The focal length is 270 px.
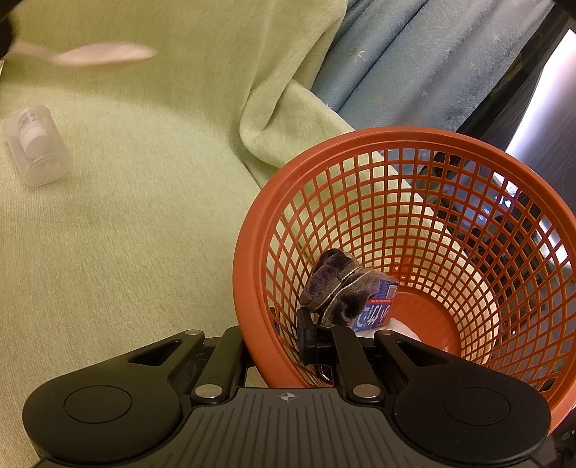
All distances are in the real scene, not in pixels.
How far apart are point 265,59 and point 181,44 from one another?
0.147m

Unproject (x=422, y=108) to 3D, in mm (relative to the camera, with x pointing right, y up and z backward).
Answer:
(231, 249, -402)

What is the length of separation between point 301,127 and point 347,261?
1.006 ft

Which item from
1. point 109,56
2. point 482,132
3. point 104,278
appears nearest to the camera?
point 104,278

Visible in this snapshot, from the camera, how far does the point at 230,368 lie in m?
0.067

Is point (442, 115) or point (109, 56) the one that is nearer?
point (109, 56)

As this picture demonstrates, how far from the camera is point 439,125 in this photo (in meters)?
0.434

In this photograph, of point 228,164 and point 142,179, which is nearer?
point 142,179

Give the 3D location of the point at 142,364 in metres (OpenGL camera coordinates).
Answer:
(-0.043, -0.033, -0.062)

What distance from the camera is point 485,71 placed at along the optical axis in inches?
13.77

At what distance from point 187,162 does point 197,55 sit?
0.555ft

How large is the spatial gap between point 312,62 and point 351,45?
0.271 feet

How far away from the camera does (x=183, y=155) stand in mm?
331

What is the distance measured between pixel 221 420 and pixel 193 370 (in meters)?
0.028

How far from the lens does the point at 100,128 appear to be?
0.239 metres

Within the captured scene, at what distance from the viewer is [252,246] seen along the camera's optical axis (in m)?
0.114

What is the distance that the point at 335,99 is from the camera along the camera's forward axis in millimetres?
444

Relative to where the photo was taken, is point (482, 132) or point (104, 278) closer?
point (104, 278)

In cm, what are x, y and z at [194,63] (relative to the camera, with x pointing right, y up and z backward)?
(-14.7, 27.1, -31.3)

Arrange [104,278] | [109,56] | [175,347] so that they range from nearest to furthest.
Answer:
[175,347] → [104,278] → [109,56]

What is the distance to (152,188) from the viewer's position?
9.71 inches

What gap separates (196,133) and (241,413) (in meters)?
0.439

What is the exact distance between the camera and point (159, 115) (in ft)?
1.131
